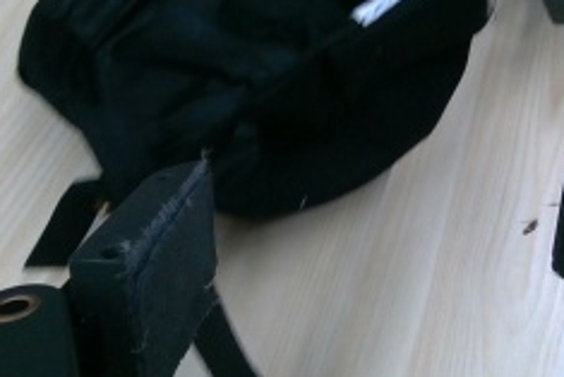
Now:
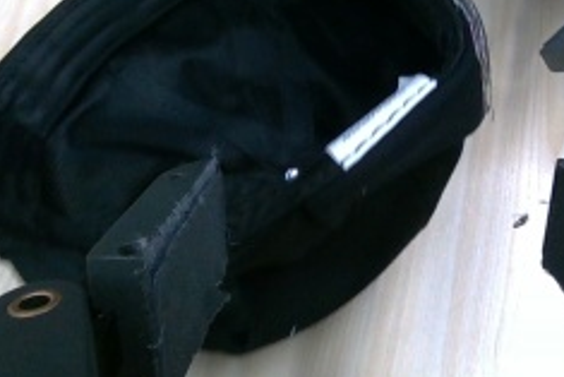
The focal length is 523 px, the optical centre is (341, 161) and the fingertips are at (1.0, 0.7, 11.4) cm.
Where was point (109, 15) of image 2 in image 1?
out of view
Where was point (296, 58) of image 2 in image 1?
[324, 1]
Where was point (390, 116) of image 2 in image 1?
out of view
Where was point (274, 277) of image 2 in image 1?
[292, 146]
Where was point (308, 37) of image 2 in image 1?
out of view
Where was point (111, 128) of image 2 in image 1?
[153, 48]
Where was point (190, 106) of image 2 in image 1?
[226, 35]
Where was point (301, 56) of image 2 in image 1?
out of view
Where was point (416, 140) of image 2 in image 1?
[424, 18]
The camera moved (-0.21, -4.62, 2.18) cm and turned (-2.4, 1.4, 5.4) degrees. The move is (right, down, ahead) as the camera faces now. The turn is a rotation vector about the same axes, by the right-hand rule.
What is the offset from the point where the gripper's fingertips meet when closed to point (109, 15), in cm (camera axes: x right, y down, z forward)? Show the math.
Match in image 1: out of view, so can't triangulate
Estimated depth ≈ 24.7 cm
Right of the camera = (x - centre x) * depth / focal length = (109 - 341) * 24.7 / 523 = -11.0 cm
Down from the camera = (y - centre y) * depth / focal length = (15 - 161) * 24.7 / 523 = -6.9 cm
Offset = (right, down, depth) - fingertips = (-11.0, -6.9, 24.7) - (1.0, 0.7, 11.4) = (-12.0, -7.6, 13.3) cm
Would closing now pinch that exact spot? no
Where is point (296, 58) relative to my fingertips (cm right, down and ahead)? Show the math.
Match in image 1: (324, 1)
Lens distortion: small
Corrected for the turn = (324, 1) rotated by (2.4, -1.4, -5.4) degrees = (295, -21)
Disparity in y = -21 - 58 = -79 px
Pixels from centre = -21 - 161 = -182 px
Depth = (focal length * move down - pixels from centre * move ahead) / disparity = (523 * (-4.62) - (-182) * 2.18) / (-79) = (-2416.26 - (-396.76)) / (-79) = -2019.5 / (-79) = 25.6 cm
Right of the camera = (x - centre x) * depth / focal length = (296 - 341) * 25.6 / 523 = -2.2 cm
Down from the camera = (y - centre y) * depth / focal length = (58 - 161) * 25.6 / 523 = -5.0 cm
Offset = (right, down, depth) - fingertips = (-2.2, -5.0, 25.6) - (1.0, 0.7, 11.4) = (-3.2, -5.7, 14.2) cm
Would closing now pinch that exact spot? no
